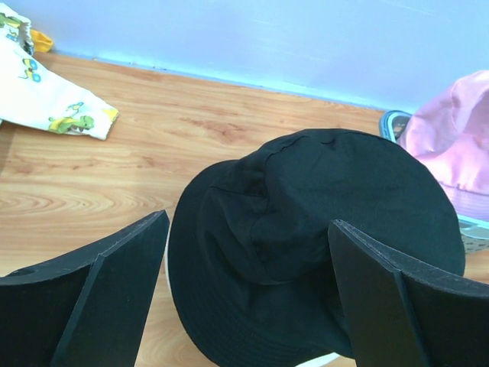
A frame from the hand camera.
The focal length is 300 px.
Is the black brim situated farther than 7 cm from the tips of the gripper's fingers, straight-line? Reply YES or NO. -> YES.
Picture-wise, does getting the black brim to the black hat require moving it down or up? -> up
